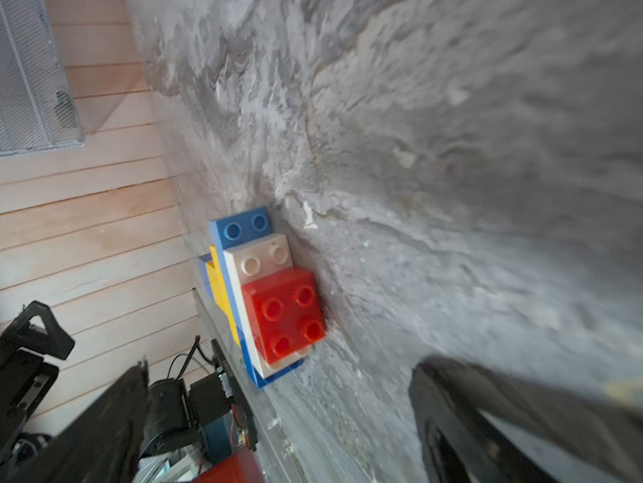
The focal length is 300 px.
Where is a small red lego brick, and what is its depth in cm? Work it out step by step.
Pixel: (281, 301)
Edge pixels: (250, 323), (318, 305)
Size in pixels = √((318 - 250)² + (323 - 305)²) = 70 px
Actual size ≈ 3.4 cm
Depth = focal length · actual size / size in pixels = 300 · 3.4 / 70 = 14.6 cm
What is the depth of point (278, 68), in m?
0.127
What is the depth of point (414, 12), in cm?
6.8
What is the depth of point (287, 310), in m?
0.139
